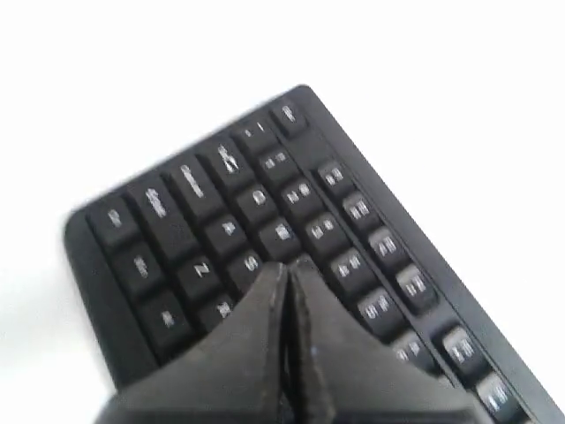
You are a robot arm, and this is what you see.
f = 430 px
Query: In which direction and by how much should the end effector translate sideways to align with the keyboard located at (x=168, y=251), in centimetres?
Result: 5.0 centimetres left or so.
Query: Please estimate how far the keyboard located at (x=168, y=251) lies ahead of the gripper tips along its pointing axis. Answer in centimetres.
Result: I'd say 6.8 centimetres.
